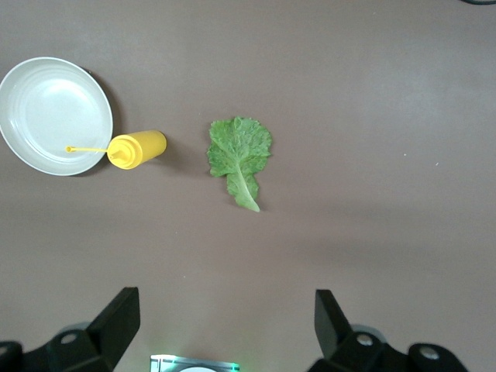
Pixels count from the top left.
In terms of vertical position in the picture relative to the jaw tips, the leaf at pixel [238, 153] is further up.
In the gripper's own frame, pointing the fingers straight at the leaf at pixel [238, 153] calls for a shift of 0.01 m left and 0.08 m up.
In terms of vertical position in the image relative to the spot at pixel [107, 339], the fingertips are further up.
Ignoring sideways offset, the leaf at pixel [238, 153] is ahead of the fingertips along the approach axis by 0.38 m.
